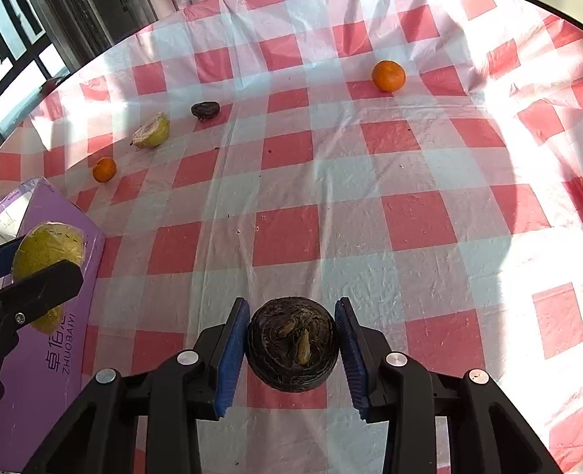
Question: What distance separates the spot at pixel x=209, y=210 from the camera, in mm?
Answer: 273

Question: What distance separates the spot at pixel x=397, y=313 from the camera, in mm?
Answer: 182

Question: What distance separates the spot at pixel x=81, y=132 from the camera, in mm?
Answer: 377

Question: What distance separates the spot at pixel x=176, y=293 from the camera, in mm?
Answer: 229

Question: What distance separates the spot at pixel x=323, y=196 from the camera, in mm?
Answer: 250

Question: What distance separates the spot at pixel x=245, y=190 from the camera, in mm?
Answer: 276

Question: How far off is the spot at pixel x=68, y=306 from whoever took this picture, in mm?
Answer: 208

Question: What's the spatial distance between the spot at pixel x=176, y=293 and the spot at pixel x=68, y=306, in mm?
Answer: 125

